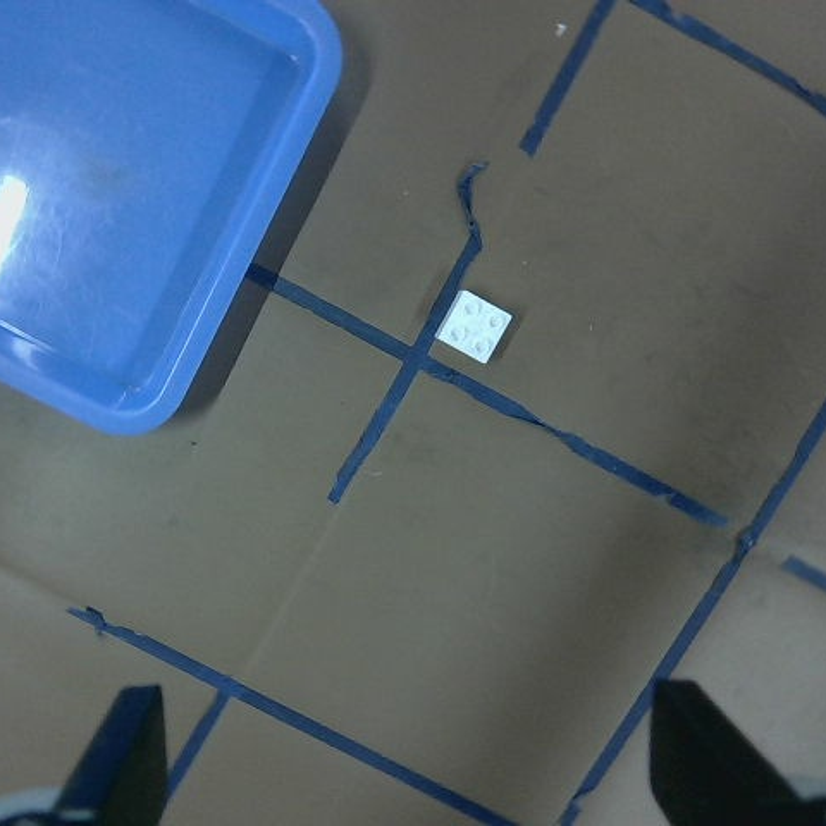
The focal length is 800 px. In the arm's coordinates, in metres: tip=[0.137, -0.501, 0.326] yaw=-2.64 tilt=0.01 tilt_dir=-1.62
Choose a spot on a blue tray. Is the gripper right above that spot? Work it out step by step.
Blue tray: pixel (40, 184)
Spot straight below the gripper: (364, 460)
Offset right in the image ~ -0.187 m
Offset up in the image ~ 0.168 m
Image right, in the arm's axes = (cos(yaw), sin(yaw)) = (cos(-2.64), sin(-2.64)) = (-0.877, -0.481)
Image up, in the arm's axes = (-sin(yaw), cos(yaw)) = (0.481, -0.877)
Move = offset right * image right + offset up * image up = -0.187 * (-0.877, -0.481) + 0.168 * (0.481, -0.877) = (0.245, -0.057) m
New position = tip + move = (0.137, -0.501) + (0.245, -0.057) = (0.382, -0.558) m
Distance to move = sqrt(0.245**2 + (-0.057)**2) = 0.252 m
Lined up (within 0.02 m)? 0.252 >= 0.02, so no
